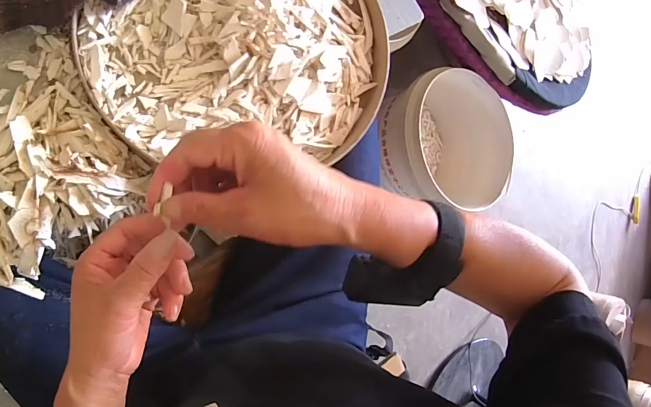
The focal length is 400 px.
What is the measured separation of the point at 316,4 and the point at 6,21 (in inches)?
11.58

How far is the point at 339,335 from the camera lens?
16.42 inches

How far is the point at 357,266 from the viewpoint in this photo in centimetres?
30.5

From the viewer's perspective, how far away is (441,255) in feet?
0.84

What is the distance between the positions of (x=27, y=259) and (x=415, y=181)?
0.65 meters

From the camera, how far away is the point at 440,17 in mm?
698

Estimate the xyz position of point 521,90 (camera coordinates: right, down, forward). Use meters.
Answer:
(0.436, -0.238, 0.773)

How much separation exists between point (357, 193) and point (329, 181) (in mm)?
20

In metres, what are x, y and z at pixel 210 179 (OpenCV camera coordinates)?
(-0.077, -0.016, 0.261)

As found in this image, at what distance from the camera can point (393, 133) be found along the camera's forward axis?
0.80m

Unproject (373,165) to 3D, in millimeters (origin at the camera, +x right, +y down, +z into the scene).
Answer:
(60, -46, 491)

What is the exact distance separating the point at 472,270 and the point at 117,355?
0.814 ft

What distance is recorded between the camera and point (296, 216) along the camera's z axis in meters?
0.23

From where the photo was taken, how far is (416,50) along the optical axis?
3.372 ft

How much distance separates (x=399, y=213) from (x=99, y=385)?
227 mm

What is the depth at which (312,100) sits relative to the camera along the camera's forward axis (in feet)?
1.24

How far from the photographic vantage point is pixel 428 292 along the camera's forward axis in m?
0.29
